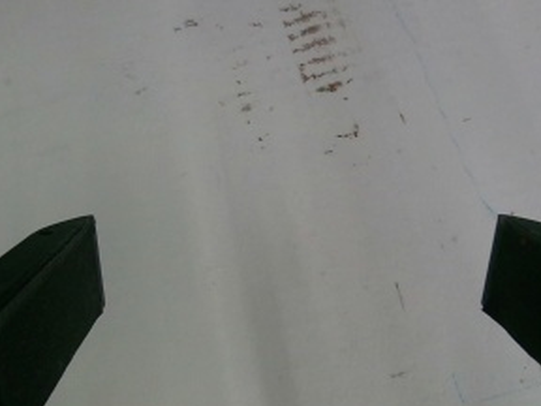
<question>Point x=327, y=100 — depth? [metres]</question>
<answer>0.254 m.</answer>
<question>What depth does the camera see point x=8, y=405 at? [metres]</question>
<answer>0.060 m.</answer>
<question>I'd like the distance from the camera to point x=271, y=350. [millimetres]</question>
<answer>209 mm.</answer>
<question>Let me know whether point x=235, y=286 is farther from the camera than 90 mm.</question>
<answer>Yep.</answer>
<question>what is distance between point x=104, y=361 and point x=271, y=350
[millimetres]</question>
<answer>86 mm.</answer>
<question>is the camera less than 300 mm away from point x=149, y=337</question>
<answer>Yep.</answer>
